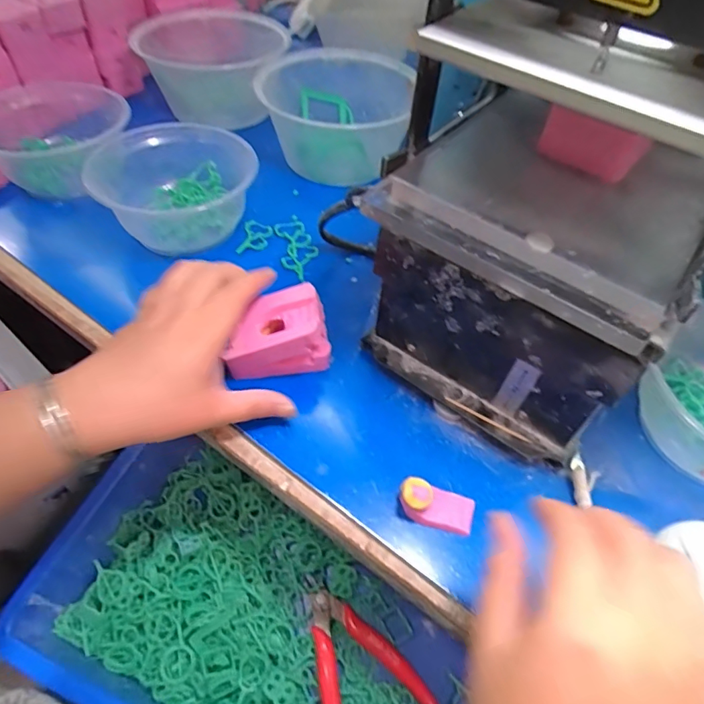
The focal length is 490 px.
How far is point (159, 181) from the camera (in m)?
0.400
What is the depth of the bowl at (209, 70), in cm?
56.7
